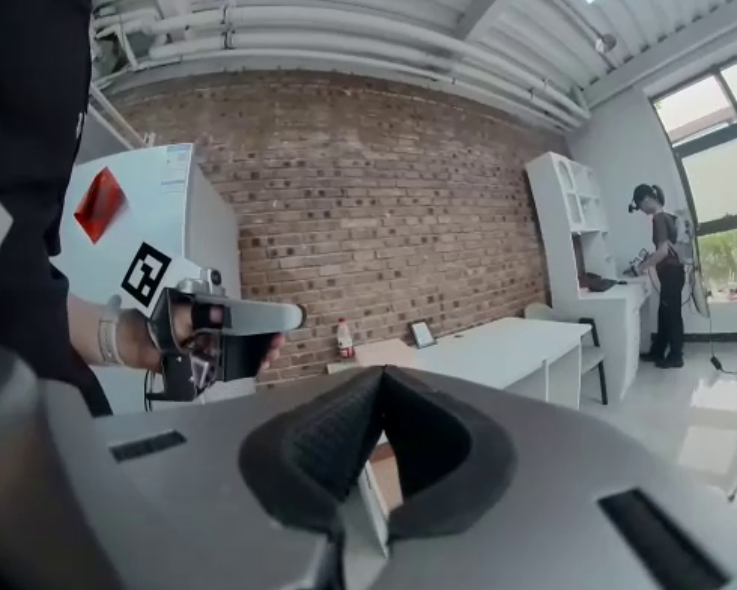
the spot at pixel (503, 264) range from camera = 5.1 ft
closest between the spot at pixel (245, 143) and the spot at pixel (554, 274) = the spot at pixel (245, 143)
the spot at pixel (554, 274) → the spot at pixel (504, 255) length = 1.8 ft
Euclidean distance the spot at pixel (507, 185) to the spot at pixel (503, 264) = 2.4 ft
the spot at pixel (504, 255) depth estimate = 5.1 ft
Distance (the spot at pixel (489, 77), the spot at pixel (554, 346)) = 6.7 ft
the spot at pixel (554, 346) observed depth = 2.7 ft
